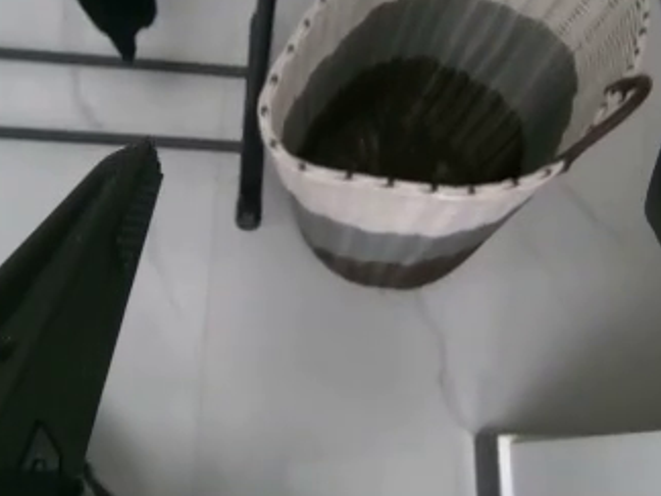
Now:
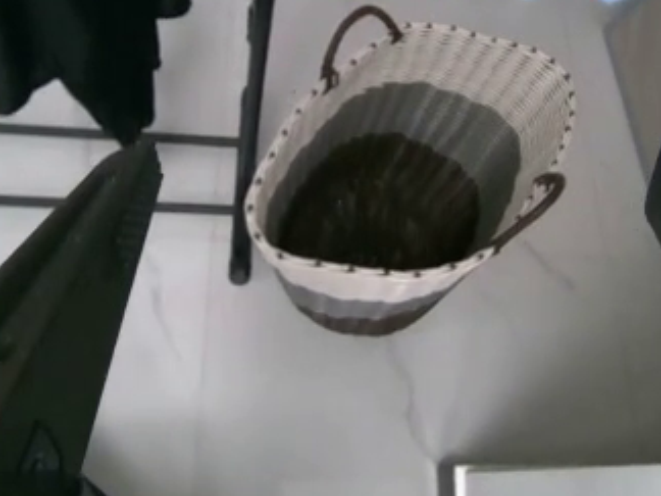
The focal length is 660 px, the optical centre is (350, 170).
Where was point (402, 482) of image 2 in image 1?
[434, 460]
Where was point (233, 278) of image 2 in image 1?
[241, 223]
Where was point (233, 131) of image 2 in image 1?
[241, 60]
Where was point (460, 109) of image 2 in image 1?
[505, 24]
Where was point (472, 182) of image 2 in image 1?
[514, 114]
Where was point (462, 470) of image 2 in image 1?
[506, 441]
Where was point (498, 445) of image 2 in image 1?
[542, 414]
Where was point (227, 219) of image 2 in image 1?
[234, 156]
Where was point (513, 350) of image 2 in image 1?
[557, 308]
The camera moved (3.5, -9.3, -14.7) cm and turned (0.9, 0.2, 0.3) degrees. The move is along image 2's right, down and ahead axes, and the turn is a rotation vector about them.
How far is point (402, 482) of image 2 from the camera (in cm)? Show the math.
Same point in image 1: (434, 460)
Lens distortion: small
With the camera's turn undone = (434, 460) rotated by (-0.9, -0.2, -0.3) degrees = (434, 472)
Shift in x = 434 − 402 = 32 px
Pixels from centre = 434 − 350 = 84 px
Depth = (focal length × move right − pixels from centre × move ahead) ÷ shift = (660 × 3.5 − 84 × (-14.7)) ÷ 32 = (2310 − (-1234.8)) ÷ 32 = 3544.8 ÷ 32 = 110.8 cm
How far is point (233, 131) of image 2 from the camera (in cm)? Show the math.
Same point in image 1: (241, 60)
Lens distortion: small
With the camera's turn undone = (241, 60) rotated by (-0.9, -0.2, -0.3) degrees = (238, 71)
Shift in y = 71 − 131 = -60 px
Pixels from centre = 71 − 170 = -99 px
Depth = (focal length × move down − pixels from centre × move ahead) ÷ shift = (660 × (-9.3) − (-99) × (-14.7)) ÷ (-60) = (-6138 − 1455.3) ÷ (-60) = -7593.3 ÷ (-60) = 126.6 cm
